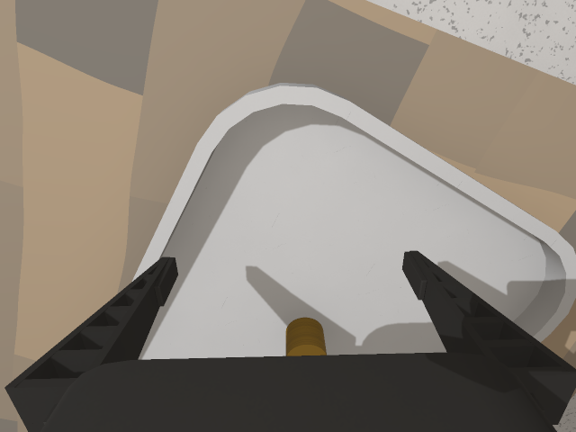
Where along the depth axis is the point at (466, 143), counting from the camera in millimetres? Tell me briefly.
It's roughly 181 millimetres from the lens.

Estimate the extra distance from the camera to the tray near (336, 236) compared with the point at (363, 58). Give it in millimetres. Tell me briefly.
It's 35 millimetres farther away.

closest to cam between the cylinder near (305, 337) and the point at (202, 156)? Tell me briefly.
The point at (202, 156) is closer.

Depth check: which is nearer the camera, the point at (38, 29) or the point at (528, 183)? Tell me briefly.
The point at (38, 29) is the nearer one.

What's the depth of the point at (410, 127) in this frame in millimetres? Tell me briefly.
That's 177 millimetres.

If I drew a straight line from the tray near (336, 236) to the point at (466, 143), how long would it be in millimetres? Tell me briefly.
Somewhere around 83 millimetres.

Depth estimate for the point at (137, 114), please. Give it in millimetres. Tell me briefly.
I'd estimate 173 millimetres.

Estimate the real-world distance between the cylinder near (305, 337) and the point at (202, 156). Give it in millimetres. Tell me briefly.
I get 119 millimetres.

